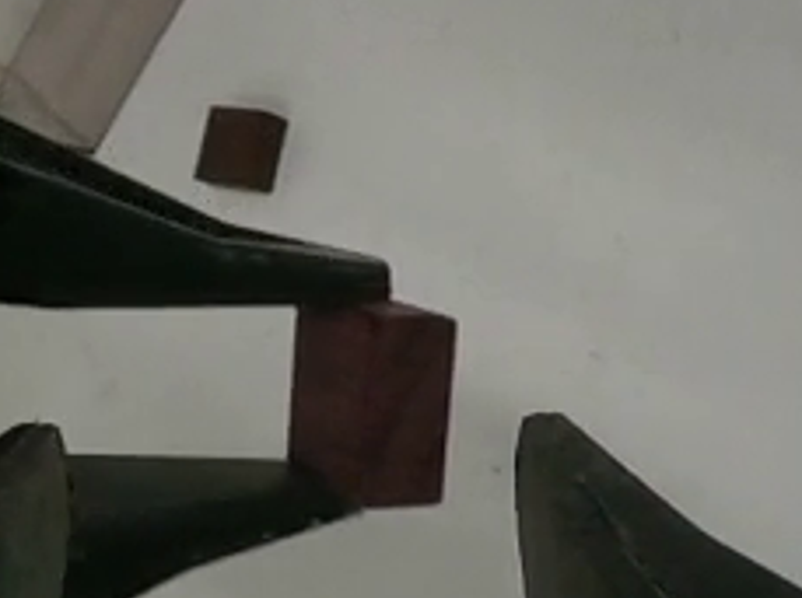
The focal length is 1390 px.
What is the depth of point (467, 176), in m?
0.465
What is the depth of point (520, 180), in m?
0.452
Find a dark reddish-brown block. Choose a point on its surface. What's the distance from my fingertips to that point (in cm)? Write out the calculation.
Where the fingertips would meet: at (291, 448), depth ~ 14.9 cm
Dark reddish-brown block: at (376, 365), depth ~ 20.9 cm
Ahead = object depth - fingertip depth = 20.9 - 14.9 = 6.0 cm
Right of the fingertips ~ 1.1 cm
Down from the fingertips ~ -0.5 cm
Straight-line distance = sqrt(ahead**2 + right**2 + down**2) = sqrt(6.0**2 + 1.1**2 + (-0.5)**2) = 6.1 cm
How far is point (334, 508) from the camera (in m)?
0.216
